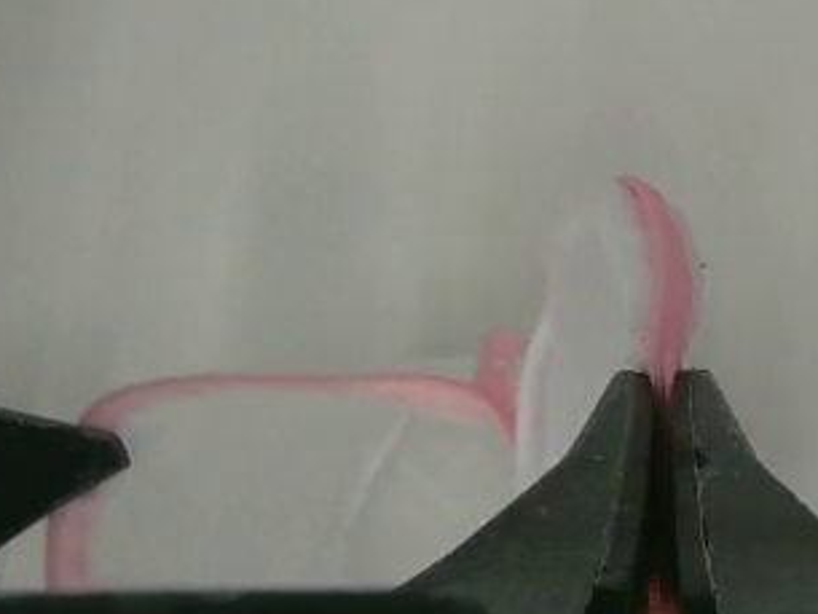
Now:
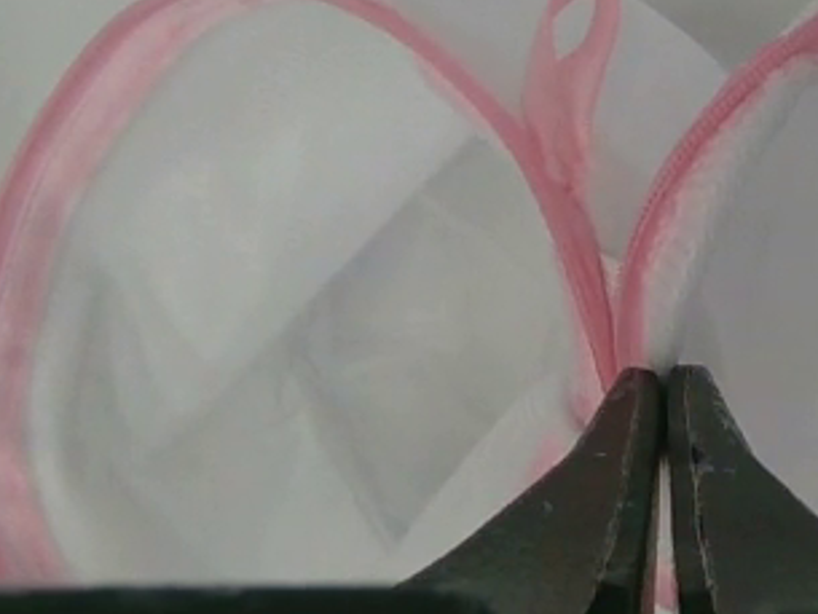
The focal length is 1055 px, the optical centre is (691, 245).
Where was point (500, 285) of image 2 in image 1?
hidden
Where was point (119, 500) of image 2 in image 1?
out of view
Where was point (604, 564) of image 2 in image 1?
on the gripper
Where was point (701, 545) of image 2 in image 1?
on the gripper
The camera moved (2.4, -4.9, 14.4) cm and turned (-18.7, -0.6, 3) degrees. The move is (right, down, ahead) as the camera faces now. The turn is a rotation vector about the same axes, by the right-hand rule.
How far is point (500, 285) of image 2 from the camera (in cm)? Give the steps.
In image 1: hidden, so can't triangulate
Depth by eye ≈ 31.8 cm
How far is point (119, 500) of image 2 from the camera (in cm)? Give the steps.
In image 1: out of view, so can't triangulate
Depth by eye ≈ 35.5 cm
